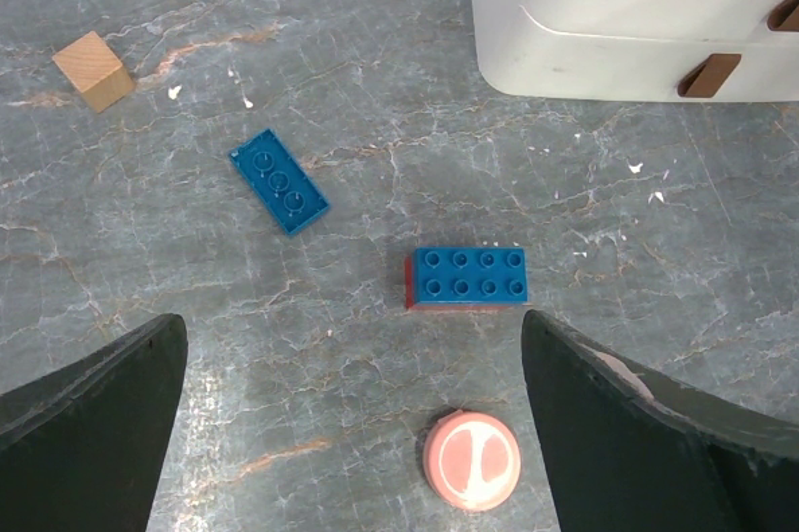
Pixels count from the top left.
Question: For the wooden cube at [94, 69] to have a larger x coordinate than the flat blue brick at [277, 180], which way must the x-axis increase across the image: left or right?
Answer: left

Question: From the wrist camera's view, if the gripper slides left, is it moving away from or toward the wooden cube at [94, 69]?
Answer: toward

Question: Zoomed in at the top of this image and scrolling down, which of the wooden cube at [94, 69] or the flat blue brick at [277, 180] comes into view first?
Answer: the wooden cube

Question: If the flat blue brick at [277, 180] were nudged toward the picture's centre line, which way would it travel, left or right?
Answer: right

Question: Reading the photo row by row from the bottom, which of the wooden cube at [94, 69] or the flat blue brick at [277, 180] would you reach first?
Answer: the flat blue brick

